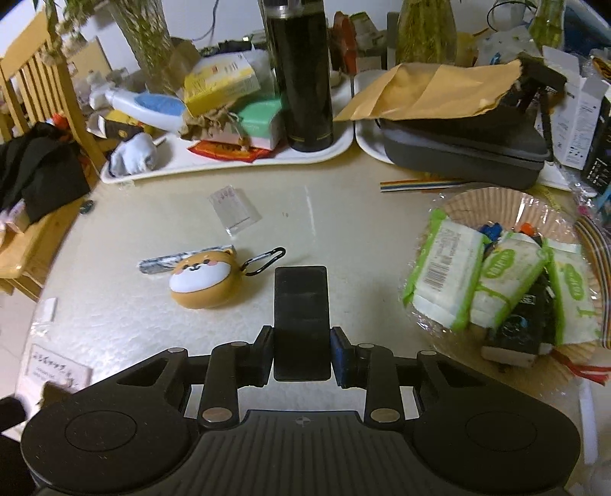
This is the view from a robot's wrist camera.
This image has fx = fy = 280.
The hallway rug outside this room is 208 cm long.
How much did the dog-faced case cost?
Can't tell from the photo.
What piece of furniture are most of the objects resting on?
Table
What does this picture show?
A black gripper holds a dark rectangular block above a cluttered pale table with a dog-faced case, a bowl of green-and-white packets, and trays of household items.
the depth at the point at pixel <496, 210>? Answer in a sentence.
Looking through the camera, the point at pixel <496, 210> is about 261 millimetres away.
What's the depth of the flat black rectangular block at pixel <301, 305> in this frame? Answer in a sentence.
The flat black rectangular block at pixel <301, 305> sits 146 millimetres from the camera.
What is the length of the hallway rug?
The hallway rug is 208 cm long.
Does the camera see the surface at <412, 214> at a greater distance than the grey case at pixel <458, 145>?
Yes.
